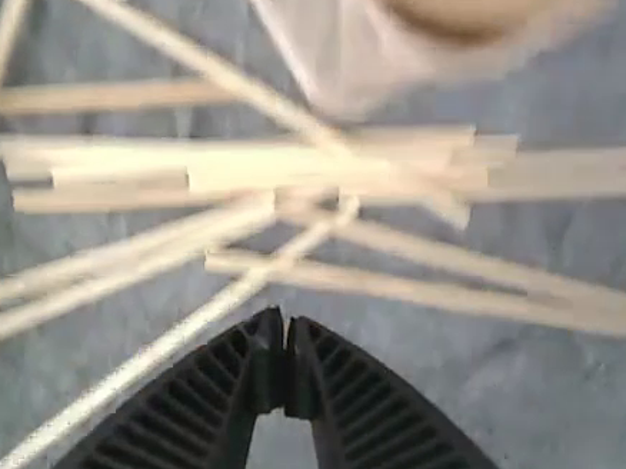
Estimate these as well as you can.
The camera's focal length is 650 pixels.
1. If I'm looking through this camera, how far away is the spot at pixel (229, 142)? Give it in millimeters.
approximately 268mm
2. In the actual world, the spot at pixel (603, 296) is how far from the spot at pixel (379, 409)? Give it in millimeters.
approximately 224mm
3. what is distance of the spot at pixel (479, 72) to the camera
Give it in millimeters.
approximately 276mm
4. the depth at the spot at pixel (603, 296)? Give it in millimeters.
approximately 291mm
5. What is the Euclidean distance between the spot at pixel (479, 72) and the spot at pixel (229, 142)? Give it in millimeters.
approximately 110mm
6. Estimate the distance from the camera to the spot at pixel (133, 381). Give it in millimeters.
approximately 274mm
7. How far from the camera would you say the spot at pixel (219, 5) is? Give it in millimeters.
approximately 262mm
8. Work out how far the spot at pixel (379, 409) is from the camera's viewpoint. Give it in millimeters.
approximately 101mm
